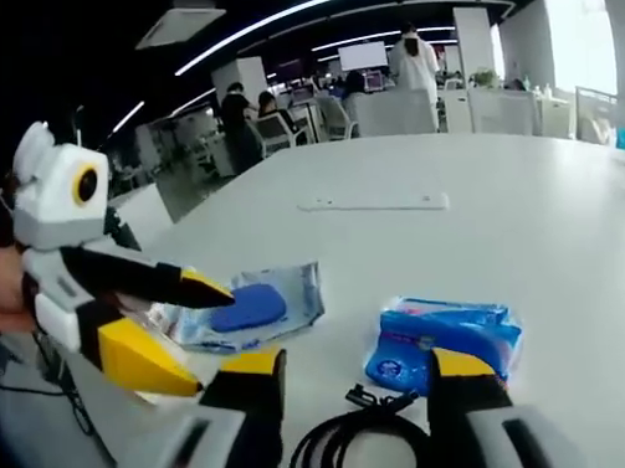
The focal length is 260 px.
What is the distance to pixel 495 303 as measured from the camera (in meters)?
0.226

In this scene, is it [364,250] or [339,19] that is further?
[339,19]

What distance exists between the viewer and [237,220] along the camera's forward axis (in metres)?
0.608

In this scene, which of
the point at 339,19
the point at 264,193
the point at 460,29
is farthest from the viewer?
the point at 339,19

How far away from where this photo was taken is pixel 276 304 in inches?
12.47

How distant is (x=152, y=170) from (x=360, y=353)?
575.9 cm

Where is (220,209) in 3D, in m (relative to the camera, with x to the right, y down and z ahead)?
(-0.267, -0.071, 0.721)

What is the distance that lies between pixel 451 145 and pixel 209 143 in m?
4.378

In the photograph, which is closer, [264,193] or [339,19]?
[264,193]

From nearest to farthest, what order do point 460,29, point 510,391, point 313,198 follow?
point 510,391 < point 313,198 < point 460,29

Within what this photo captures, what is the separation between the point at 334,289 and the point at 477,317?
0.580ft

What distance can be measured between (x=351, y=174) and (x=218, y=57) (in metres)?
5.819

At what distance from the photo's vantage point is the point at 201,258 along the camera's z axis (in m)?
0.499

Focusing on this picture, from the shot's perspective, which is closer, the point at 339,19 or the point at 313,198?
the point at 313,198

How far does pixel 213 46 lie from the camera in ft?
12.153

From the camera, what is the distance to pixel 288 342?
274 mm

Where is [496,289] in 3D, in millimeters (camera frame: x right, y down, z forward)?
(209, 65, 240)

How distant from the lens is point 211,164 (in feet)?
14.491

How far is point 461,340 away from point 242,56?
642.7cm

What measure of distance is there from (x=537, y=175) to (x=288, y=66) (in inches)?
144.18

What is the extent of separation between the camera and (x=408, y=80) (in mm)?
2061

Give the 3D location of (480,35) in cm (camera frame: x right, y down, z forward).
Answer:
(304.7, -397.6, 316.2)

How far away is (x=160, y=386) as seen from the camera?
80mm
